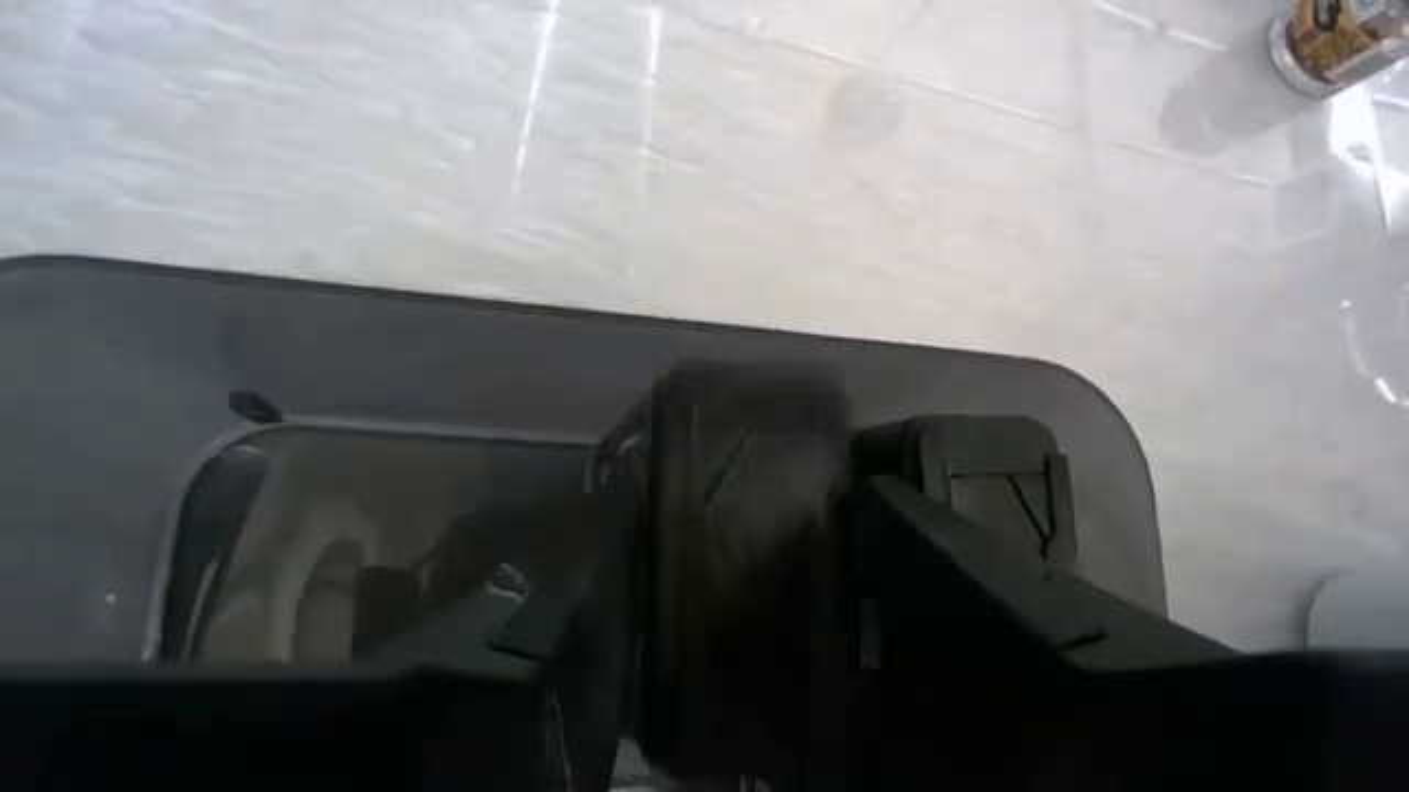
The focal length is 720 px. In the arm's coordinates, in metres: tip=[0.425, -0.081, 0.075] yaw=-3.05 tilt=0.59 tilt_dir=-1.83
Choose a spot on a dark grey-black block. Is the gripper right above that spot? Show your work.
Dark grey-black block: at (736, 520)
Spot straight below the gripper: (767, 516)
Error right in the image ~ -0.010 m
Error up in the image ~ -0.001 m
Image right, in the arm's axes = (cos(yaw), sin(yaw)) = (cos(-3.05), sin(-3.05)) = (-0.996, -0.091)
Image up, in the arm's axes = (-sin(yaw), cos(yaw)) = (0.091, -0.996)
Move = error right * image right + error up * image up = -0.010 * (-0.996, -0.091) + (-0.001) * (0.091, -0.996) = (0.010, 0.002) m
Goal = tip + move = (0.425, -0.081) + (0.010, 0.002) = (0.435, -0.079) m
Length of the move = sqrt(0.010**2 + 0.002**2) = 0.010 m
Lined up (within 0.02 m)? 0.010 < 0.02, so yes
